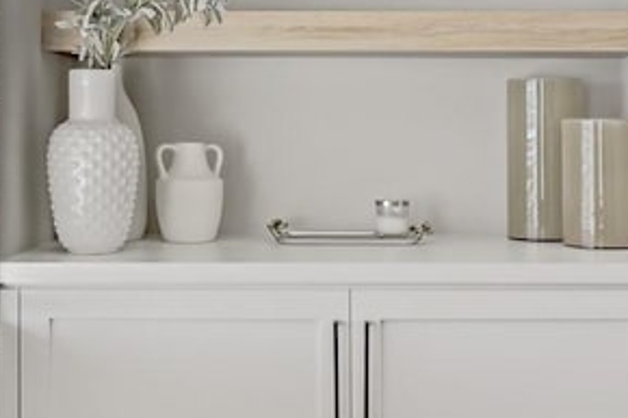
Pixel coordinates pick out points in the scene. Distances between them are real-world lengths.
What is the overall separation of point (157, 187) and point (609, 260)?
833 millimetres

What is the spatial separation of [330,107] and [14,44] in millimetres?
657

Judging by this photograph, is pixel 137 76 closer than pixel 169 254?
No

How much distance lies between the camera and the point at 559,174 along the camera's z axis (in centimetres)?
205

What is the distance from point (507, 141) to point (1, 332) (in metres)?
0.99

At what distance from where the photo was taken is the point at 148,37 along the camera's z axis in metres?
1.93

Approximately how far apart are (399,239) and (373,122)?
0.30m

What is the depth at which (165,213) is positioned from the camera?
6.72 ft

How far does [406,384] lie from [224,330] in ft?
0.99

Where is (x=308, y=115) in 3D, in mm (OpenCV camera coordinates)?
(-11, -188, 2215)

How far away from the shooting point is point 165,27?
1.88m

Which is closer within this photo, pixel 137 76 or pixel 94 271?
pixel 94 271

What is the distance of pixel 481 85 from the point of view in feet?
7.26

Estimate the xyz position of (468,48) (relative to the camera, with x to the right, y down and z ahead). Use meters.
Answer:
(0.27, -0.28, 1.93)

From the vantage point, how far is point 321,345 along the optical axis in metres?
1.76

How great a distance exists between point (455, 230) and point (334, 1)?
525 millimetres

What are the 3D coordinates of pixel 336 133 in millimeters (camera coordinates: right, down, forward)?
(46, -153, 2213)

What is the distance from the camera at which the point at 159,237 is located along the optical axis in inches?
85.4

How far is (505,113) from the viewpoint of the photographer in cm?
221

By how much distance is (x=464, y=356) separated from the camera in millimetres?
1754
